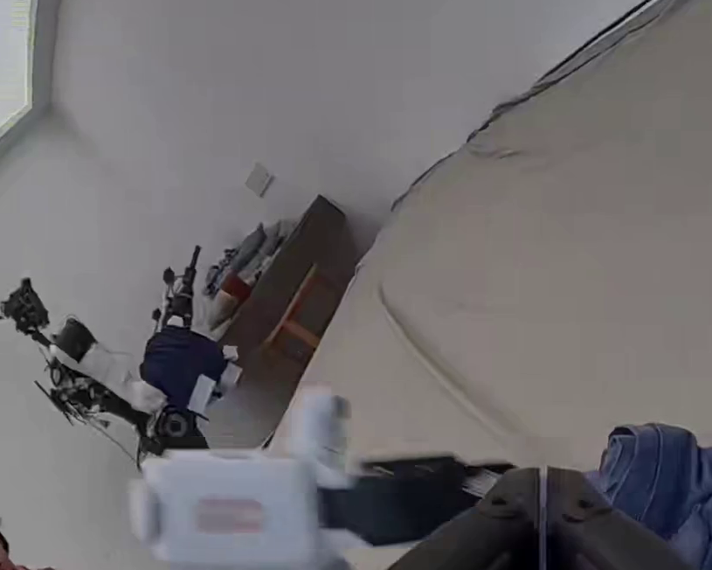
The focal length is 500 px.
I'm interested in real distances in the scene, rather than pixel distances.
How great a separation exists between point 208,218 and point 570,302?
2.367 metres

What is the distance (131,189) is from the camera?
8.954 feet

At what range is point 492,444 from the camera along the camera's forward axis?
493 mm

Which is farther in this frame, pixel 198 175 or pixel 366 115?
pixel 198 175

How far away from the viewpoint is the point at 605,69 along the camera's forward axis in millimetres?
902

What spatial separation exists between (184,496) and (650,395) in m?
0.340

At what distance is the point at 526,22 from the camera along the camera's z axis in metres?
1.199

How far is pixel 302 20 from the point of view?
1.530 m

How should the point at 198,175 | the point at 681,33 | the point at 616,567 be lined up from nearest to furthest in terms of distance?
the point at 616,567, the point at 681,33, the point at 198,175

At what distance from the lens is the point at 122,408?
5.648ft

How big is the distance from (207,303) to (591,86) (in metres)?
1.852

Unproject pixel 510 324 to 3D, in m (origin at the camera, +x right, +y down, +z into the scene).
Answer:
(0.194, 0.052, 0.609)

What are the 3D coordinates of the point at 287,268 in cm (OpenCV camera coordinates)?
(-26.2, -5.9, 191.7)

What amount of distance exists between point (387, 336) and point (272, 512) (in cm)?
76.1

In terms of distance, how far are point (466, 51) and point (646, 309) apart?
1.193 meters

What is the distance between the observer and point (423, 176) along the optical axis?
69.95 inches

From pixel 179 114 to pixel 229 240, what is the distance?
0.761m

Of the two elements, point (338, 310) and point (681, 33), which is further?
point (338, 310)

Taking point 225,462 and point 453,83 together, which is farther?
point 453,83

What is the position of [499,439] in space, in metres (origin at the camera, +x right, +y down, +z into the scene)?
(0.142, 0.163, 0.489)

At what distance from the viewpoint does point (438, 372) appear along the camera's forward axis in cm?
69.9

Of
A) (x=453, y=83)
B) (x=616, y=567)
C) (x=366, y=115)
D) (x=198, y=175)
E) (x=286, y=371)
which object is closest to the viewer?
(x=616, y=567)

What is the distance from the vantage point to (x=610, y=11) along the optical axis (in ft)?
3.469
